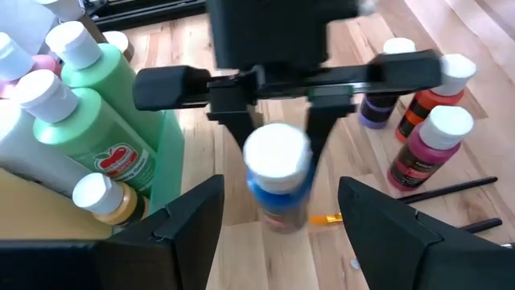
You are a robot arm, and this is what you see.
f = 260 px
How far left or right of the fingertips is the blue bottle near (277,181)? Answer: 0.1 in left
